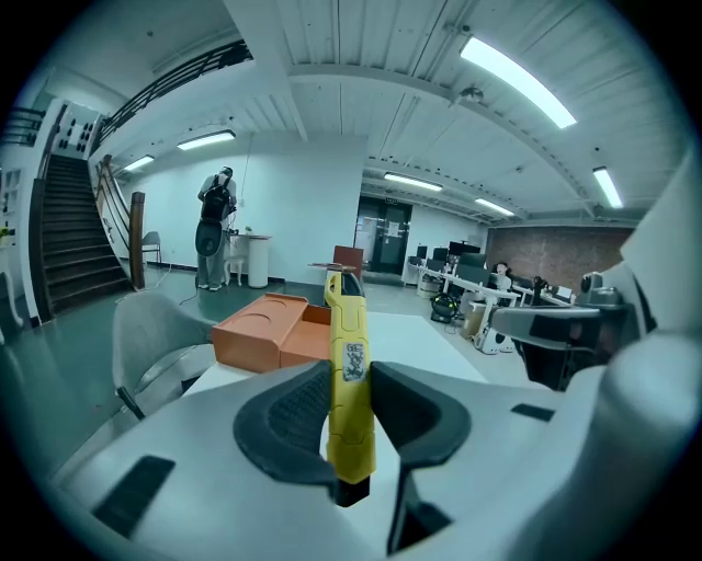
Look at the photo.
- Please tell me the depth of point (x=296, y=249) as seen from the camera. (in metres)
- 2.63 meters
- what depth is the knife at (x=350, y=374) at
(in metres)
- 0.10 meters
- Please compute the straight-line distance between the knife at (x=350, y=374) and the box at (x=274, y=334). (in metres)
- 0.25 meters
